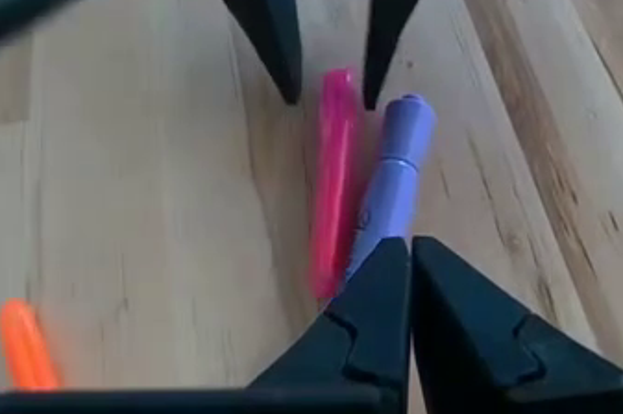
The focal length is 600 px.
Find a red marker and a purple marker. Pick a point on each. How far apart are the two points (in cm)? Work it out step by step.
Red marker: pixel (335, 204), depth: about 20.5 cm
Purple marker: pixel (409, 121), depth: about 21.1 cm
Difference across the image: about 3.9 cm
Depth difference = 21.1 - 20.5 = 0.6 cm
Distance = sqrt(difference across the image^2 + depth difference^2) = sqrt(3.9^2 + 0.6^2) = 3.9 cm
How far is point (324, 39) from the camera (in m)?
0.247
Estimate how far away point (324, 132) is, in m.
0.221
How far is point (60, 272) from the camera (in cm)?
20.5
